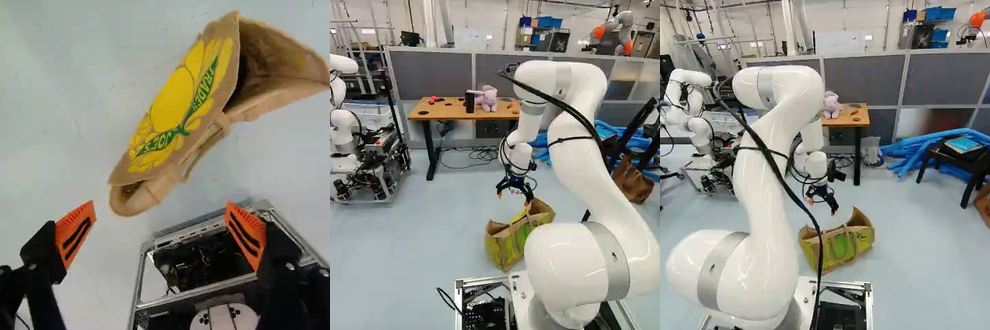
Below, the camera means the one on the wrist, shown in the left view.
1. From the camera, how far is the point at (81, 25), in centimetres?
49.5 centimetres
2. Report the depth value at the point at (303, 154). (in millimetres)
632 millimetres
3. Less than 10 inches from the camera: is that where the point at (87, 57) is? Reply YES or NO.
NO
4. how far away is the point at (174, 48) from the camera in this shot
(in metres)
0.515 metres
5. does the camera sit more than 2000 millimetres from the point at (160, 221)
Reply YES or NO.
NO
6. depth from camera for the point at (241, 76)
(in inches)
19.4 inches
